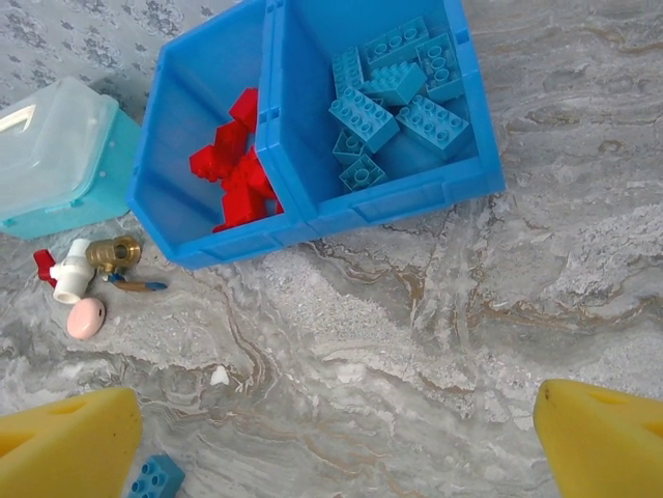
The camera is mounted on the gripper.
Query: To point directly at the bright blue divided plastic bin at (x=307, y=30), which way does the arm need to shift in the wrist camera view, upward or downward?
A: down
B: up
Result: B
Query: how far sideways is the blue lego at (x=357, y=113) from the tool tip
A: 2.3 cm left
B: 2.3 cm right
Result: B
Query: If the hand keeps moving straight where it points, how far until the fingertips are level with the bright blue divided plastic bin at (x=307, y=30)?
A: 12.0 cm
B: 21.5 cm
C: 38.4 cm
D: 68.6 cm
Result: C
Query: Which side would I find the bright blue divided plastic bin at (x=307, y=30) on relative to my fingers, left or right?
A: right
B: left
Result: B
Query: how far do the fingers have to go forward to get to the blue lego at (x=357, y=113)
A: 4.2 cm
B: 16.0 cm
C: 8.2 cm
D: 31.1 cm
Result: D
Query: In the wrist camera, up or down from the end effector centerline, how far is the blue lego at (x=357, y=113)?
A: 2.7 cm down
B: 2.7 cm up
Result: B
